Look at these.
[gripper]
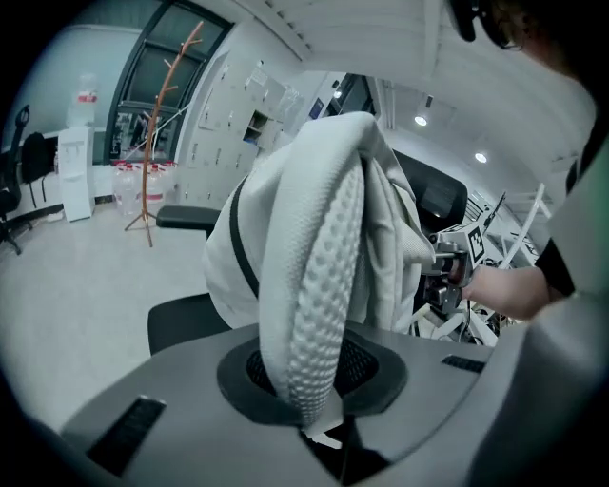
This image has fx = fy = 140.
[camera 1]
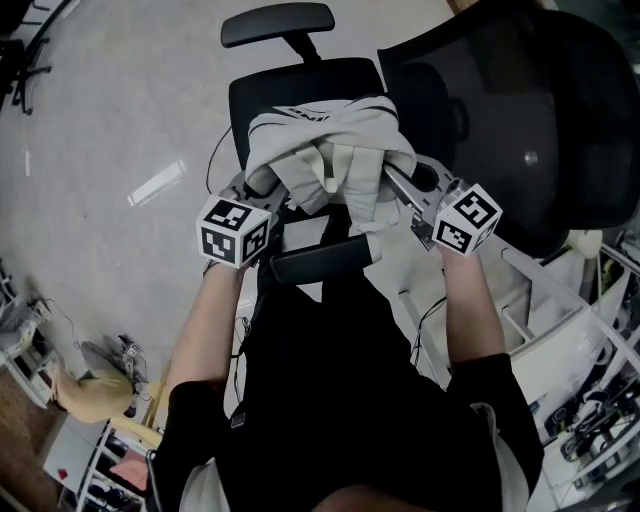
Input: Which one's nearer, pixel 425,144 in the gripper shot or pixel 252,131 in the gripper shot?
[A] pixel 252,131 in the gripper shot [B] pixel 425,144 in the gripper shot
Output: A
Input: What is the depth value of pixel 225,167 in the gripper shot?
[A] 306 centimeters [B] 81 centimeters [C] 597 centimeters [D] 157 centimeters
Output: D
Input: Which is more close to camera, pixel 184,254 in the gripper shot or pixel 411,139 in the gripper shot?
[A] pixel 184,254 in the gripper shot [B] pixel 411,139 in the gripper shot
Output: A
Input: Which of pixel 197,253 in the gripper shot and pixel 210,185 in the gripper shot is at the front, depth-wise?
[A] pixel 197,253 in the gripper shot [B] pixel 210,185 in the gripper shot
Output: A
